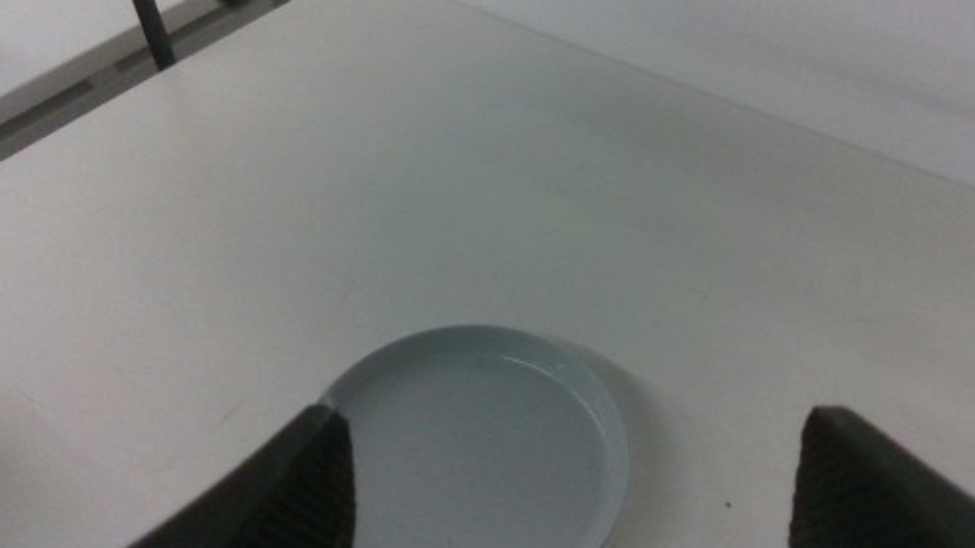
How far must the fingertips go to be at the bowl at column 470, row 452?
about 15.6 in

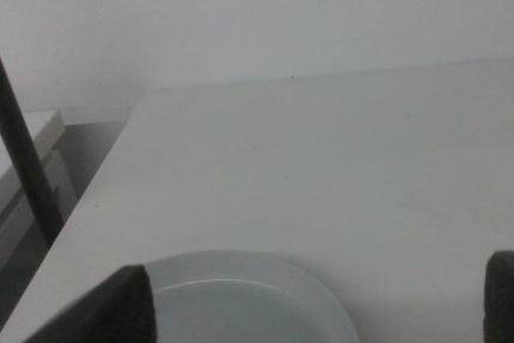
How far must the fingertips go to be at the thin dark pole?
about 13.9 in

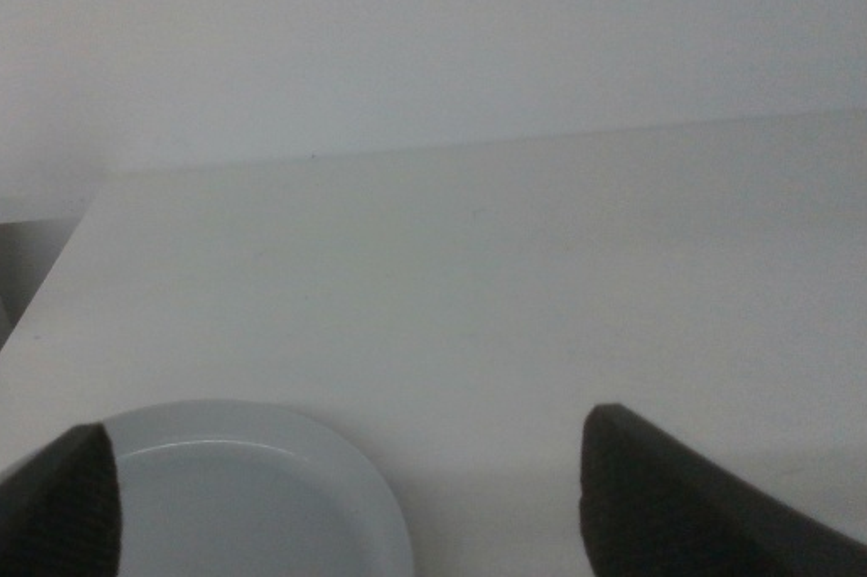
How far must the fingertips go to be at the grey bowl at column 248, row 501?
about 8.3 in

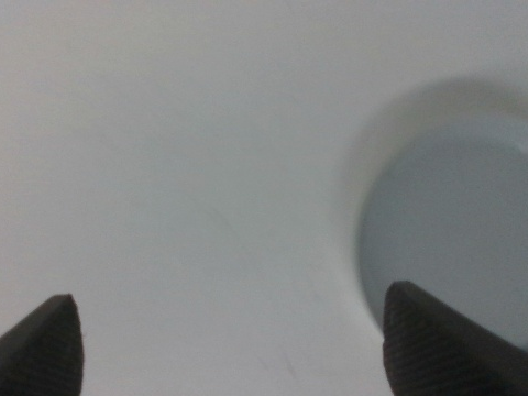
How far must the fingertips go to be at the bowl at column 470, row 238?
about 11.3 in

